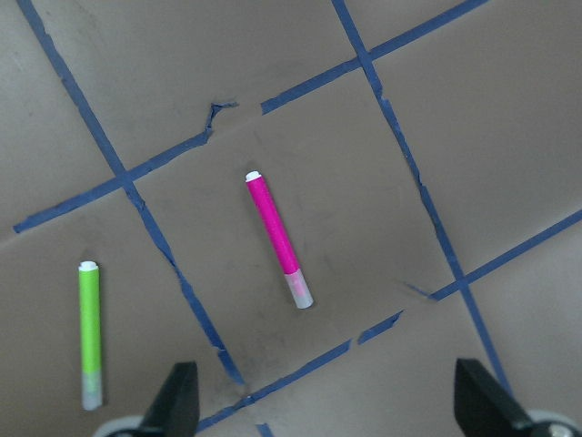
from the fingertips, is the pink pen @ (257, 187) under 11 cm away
nope

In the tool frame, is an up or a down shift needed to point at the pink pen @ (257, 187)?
up

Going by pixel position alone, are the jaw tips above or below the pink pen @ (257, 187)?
below

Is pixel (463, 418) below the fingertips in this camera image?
yep

